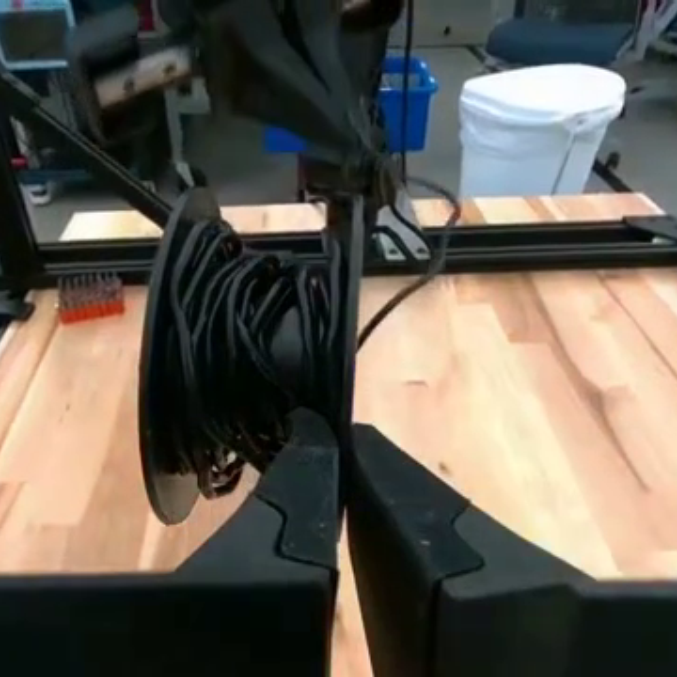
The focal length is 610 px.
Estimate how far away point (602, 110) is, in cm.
156.8
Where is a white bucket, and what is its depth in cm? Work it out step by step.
Position in the image: (536, 111)
Endpoints: (461, 130), (604, 130)
Apparent size = 604 - 461 = 143 px
Physical size ~ 37.2 cm
Distance from the camera = focal length * physical size / apparent size = 610 * 37.2 / 143 = 158.7 cm
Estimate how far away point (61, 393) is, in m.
0.535
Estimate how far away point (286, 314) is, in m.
0.113
